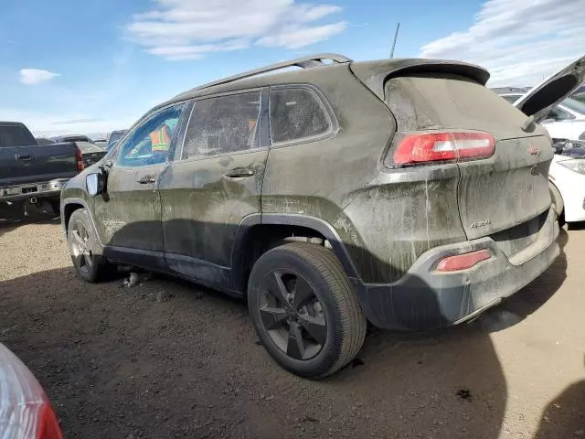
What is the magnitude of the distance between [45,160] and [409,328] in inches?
293

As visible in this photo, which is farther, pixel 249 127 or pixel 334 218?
pixel 249 127

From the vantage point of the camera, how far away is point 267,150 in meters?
2.73

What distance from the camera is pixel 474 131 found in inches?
88.5

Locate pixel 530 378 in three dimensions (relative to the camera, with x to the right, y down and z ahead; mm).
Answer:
(1330, 886, 2498)

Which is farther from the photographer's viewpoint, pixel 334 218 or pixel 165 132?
pixel 165 132

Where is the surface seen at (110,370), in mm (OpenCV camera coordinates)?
(-1211, 1004, 2969)

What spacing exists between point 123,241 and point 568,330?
3.57 m

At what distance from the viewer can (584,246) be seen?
177 inches

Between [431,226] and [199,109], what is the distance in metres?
1.99

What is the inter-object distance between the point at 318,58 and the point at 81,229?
3.20 meters

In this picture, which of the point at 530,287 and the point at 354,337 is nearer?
the point at 354,337

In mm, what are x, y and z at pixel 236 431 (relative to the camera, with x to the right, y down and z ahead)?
(-289, 1087, 2297)

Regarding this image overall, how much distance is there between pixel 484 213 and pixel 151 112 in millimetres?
2858

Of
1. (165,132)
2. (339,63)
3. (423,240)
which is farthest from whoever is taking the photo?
(165,132)

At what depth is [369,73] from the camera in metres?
2.41

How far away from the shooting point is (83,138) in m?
23.0

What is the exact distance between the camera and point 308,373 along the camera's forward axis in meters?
2.61

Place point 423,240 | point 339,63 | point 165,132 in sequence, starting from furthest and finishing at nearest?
point 165,132 → point 339,63 → point 423,240

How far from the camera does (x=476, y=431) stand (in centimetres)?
214

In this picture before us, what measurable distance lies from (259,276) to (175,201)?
3.32 ft

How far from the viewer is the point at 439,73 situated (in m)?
2.58

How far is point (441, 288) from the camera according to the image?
213 centimetres
